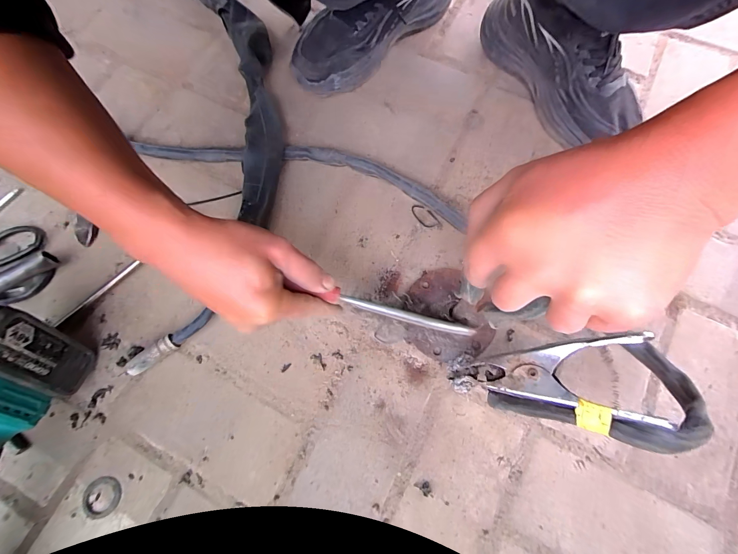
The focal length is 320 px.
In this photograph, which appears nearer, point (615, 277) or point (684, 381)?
point (615, 277)

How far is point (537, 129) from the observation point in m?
0.428

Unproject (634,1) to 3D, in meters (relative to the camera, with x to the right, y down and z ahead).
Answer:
(0.243, -0.252, 0.291)

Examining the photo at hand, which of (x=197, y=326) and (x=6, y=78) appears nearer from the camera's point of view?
(x=6, y=78)

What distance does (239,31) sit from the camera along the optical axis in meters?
0.445

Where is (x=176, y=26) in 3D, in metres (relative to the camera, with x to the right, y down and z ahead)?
(-0.305, -0.396, 0.503)

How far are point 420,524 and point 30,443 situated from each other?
40.1 cm

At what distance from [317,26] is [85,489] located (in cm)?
59.4

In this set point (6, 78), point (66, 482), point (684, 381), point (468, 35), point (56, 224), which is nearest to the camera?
point (6, 78)

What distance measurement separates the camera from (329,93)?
17.61 inches

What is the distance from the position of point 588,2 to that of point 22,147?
1.515ft

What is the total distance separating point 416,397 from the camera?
1.102ft

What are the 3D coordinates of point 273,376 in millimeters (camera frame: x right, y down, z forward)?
(-103, 108, 346)

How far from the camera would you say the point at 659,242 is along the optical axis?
140 millimetres

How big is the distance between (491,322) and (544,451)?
0.161 m

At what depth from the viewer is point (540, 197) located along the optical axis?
0.156 metres

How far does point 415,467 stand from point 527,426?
12.4 centimetres

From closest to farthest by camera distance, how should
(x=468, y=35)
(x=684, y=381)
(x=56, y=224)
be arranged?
(x=684, y=381), (x=56, y=224), (x=468, y=35)

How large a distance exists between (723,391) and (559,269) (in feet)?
1.174

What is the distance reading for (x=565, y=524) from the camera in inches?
11.94

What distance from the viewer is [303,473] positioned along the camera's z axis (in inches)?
12.53

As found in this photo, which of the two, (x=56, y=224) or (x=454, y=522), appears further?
(x=56, y=224)

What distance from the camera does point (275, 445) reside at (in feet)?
1.072
